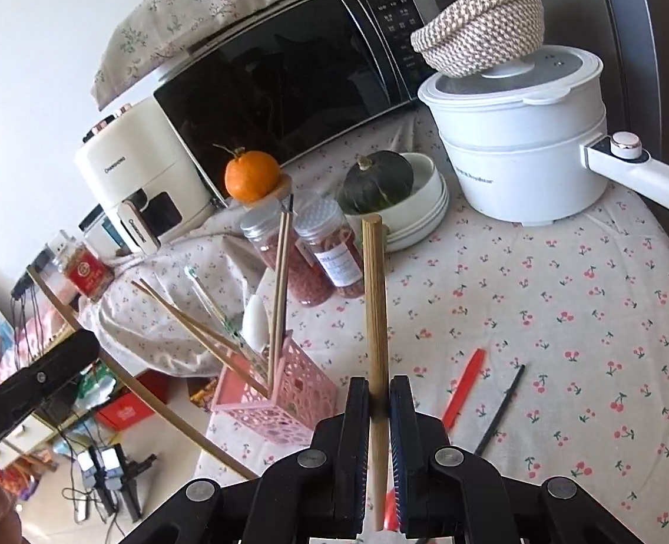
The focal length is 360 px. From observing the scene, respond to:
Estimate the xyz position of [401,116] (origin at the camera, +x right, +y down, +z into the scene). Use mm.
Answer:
(118, -292, 628)

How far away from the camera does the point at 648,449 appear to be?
17.2cm

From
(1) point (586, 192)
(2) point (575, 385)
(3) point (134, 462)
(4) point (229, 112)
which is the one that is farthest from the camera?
(3) point (134, 462)

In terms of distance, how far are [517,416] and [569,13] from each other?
558mm

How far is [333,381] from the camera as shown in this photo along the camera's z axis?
1.258ft

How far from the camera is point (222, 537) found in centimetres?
6.1

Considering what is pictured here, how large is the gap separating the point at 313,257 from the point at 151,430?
0.915 meters

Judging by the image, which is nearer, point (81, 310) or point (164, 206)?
point (164, 206)

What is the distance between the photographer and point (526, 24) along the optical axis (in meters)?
0.279

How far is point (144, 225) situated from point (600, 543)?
2.332 feet

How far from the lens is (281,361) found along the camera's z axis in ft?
0.975

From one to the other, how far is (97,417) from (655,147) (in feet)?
5.021

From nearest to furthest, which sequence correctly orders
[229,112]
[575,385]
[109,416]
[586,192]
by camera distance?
[575,385] → [586,192] → [229,112] → [109,416]

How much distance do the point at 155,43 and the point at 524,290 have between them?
1.971 ft

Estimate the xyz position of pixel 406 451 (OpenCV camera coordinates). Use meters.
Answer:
(0.016, 0.042, 0.077)

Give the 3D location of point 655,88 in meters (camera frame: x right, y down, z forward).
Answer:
(0.403, -0.254, 0.286)

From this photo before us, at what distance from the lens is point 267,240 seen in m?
0.423

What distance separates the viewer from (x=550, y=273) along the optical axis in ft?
1.118

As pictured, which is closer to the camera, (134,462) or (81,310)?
(81,310)

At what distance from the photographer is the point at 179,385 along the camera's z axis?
40.89 inches

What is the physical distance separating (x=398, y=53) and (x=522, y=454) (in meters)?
0.582

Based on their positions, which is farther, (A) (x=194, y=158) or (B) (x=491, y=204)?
(A) (x=194, y=158)

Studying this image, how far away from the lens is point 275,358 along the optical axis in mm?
299
